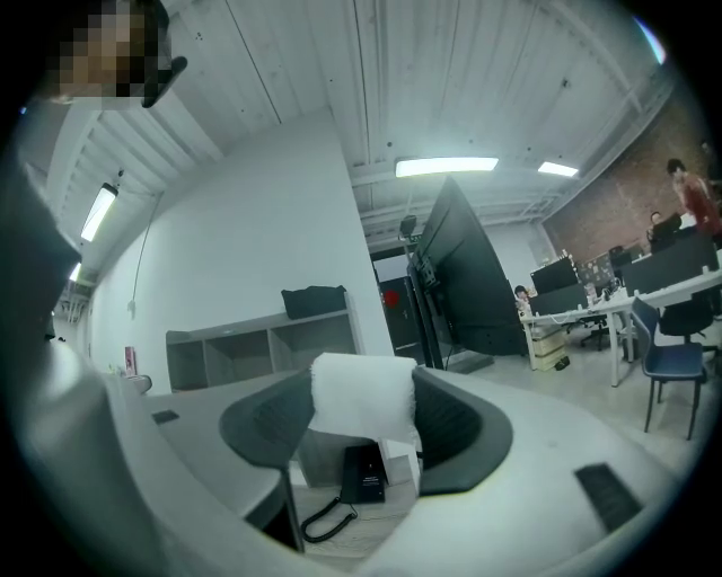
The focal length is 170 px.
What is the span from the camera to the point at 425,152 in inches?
63.00

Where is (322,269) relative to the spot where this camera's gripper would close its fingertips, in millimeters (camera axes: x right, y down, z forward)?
(-144, -103, 536)

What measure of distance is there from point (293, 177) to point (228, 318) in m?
0.779

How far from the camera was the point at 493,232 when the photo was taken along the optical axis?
10.578ft

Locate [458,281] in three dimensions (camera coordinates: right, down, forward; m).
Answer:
(0.439, -0.007, 0.698)

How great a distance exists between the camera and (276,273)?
65.3cm

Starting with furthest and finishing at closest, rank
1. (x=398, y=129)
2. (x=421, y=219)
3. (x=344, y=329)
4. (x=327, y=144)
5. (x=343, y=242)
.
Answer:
(x=421, y=219) > (x=398, y=129) > (x=327, y=144) > (x=343, y=242) > (x=344, y=329)

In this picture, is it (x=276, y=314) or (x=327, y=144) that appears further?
(x=327, y=144)

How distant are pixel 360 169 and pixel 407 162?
0.632 metres

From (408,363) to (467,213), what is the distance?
62.0cm

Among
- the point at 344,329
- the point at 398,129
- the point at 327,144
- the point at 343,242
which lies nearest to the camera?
the point at 344,329

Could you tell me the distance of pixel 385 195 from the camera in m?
2.140

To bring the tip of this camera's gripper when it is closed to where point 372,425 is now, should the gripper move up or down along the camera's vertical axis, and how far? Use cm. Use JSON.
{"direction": "down", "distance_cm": 4.2}

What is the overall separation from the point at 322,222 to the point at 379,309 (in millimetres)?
440

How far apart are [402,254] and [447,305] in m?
2.937

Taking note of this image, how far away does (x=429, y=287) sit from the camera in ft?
2.896

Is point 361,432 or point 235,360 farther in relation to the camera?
point 235,360

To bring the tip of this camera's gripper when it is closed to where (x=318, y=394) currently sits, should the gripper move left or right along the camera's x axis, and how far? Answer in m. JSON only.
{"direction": "left", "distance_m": 0.022}

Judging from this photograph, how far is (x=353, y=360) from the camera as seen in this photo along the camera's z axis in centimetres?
10.7

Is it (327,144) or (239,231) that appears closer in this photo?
(239,231)

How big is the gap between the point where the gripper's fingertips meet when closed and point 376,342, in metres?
0.478

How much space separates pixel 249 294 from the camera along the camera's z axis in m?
0.640

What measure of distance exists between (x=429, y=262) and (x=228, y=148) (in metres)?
1.878

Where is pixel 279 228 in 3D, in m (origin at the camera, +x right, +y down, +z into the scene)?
(-0.374, -0.250, 0.710)

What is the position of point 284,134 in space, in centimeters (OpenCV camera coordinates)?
(-56.7, -110.6, 95.4)

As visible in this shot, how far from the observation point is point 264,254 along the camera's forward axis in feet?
2.238

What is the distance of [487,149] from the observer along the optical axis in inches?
60.26
